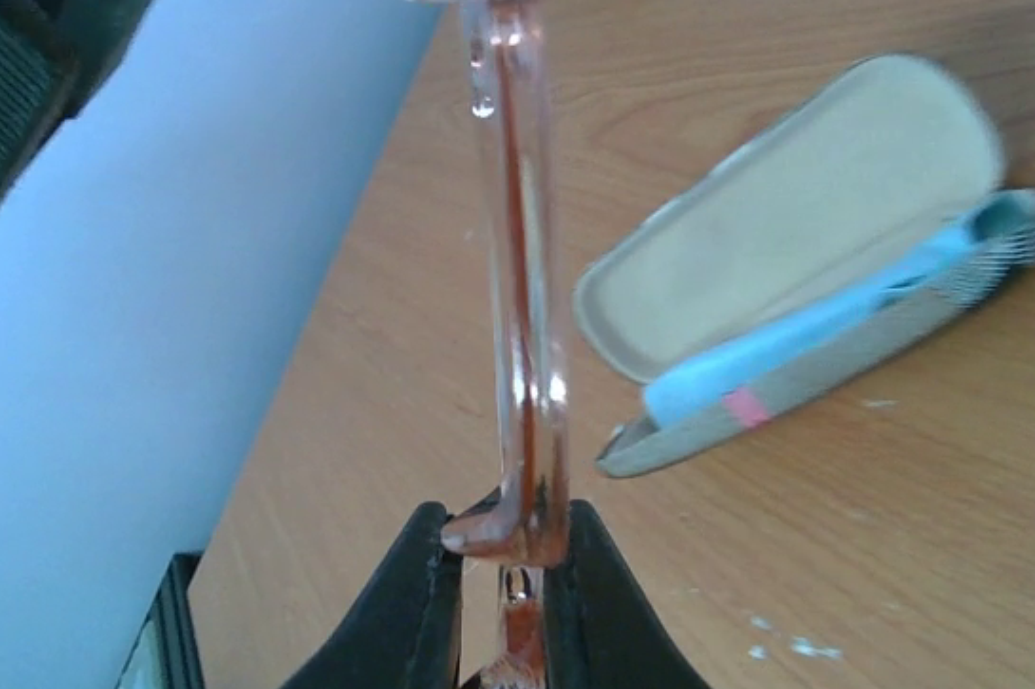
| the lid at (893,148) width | 6 centimetres |
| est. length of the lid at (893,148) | 16 centimetres |
